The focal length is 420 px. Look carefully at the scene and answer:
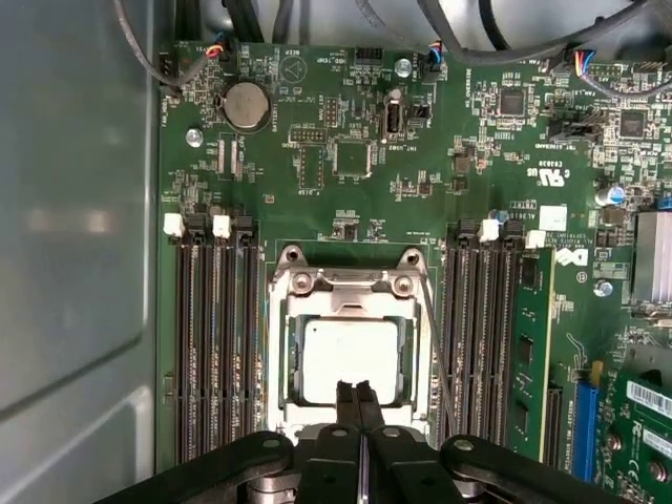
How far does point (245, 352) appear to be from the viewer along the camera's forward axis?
0.643 ft

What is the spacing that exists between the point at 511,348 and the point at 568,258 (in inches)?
2.04

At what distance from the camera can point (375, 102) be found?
19.4cm

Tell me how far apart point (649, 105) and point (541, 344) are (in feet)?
0.425

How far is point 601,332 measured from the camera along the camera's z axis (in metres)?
0.202

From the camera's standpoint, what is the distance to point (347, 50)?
193mm

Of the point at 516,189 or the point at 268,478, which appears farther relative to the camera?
the point at 516,189

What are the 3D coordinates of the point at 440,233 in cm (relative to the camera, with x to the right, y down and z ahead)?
(5.1, -1.2, 19.8)

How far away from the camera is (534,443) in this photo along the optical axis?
0.571ft

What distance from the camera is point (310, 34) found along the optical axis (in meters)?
0.206

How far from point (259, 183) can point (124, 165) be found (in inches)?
2.25

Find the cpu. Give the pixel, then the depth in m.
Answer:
(352, 352), 0.191 m

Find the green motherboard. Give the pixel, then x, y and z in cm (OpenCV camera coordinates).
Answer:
(316,158), at (-0.8, -4.8, 19.4)

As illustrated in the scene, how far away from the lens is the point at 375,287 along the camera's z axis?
19.3cm

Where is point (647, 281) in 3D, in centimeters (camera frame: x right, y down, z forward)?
(14.6, 1.0, 19.2)

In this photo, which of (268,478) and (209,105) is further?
(209,105)

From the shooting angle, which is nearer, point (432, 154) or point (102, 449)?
point (102, 449)

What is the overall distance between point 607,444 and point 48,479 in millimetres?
221

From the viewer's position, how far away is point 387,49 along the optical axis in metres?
0.193
